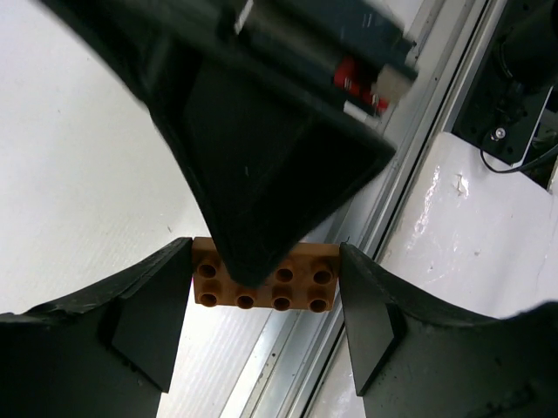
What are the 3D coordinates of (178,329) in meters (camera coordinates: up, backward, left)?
(-0.044, -0.128, 0.038)

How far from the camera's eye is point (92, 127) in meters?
0.288

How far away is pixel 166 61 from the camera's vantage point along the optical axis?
82 mm

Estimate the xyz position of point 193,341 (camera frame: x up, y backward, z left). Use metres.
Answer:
(-0.107, -0.282, 0.071)

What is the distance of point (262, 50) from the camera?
85mm

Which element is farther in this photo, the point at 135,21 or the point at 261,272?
the point at 261,272

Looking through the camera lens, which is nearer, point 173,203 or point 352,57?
point 352,57

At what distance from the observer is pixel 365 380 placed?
102mm

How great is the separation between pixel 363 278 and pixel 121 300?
0.068m

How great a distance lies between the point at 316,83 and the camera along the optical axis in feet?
0.302

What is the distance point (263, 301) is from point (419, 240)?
0.674ft

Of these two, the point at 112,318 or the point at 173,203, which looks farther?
the point at 173,203

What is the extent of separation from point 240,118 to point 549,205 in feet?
1.175

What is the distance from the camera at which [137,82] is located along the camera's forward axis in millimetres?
82

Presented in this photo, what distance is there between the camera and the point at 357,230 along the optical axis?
0.318 metres

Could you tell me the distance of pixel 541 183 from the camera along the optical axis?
334 millimetres

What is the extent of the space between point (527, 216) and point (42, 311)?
1.254 ft
